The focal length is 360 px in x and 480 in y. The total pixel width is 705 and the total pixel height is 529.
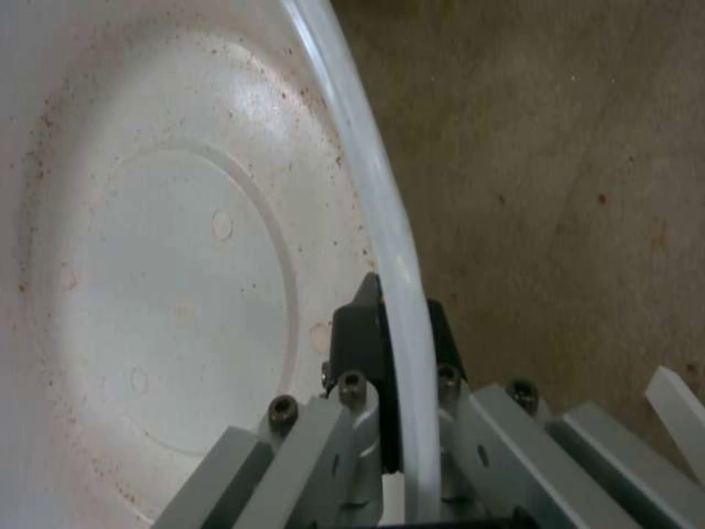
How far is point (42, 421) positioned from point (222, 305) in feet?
0.361

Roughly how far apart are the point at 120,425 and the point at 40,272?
0.076m

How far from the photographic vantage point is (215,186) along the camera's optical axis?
0.179 m

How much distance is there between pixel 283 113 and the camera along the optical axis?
16.5 cm

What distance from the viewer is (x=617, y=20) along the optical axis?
580mm

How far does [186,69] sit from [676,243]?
2.471ft

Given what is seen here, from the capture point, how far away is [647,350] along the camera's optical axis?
623 mm

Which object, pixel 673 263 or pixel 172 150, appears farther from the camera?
pixel 673 263

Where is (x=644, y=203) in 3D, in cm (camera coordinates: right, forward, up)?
(49.4, 60.1, 7.8)

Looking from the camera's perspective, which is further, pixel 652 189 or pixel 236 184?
pixel 652 189

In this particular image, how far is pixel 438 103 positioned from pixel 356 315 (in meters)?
0.638

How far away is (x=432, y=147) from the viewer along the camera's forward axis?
27.12 inches

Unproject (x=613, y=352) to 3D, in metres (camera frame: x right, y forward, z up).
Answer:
(0.469, 0.639, -0.118)

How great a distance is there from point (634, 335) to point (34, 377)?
799mm

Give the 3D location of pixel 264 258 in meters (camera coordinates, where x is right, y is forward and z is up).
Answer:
(-0.044, 0.180, 0.002)

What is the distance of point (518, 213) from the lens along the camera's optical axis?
65.9 cm

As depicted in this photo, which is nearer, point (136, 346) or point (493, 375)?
point (136, 346)

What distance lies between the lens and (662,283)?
0.606 meters

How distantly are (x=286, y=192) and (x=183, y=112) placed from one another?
0.200 ft

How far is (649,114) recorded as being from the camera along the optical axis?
0.590 meters

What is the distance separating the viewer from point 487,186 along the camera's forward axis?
672 mm
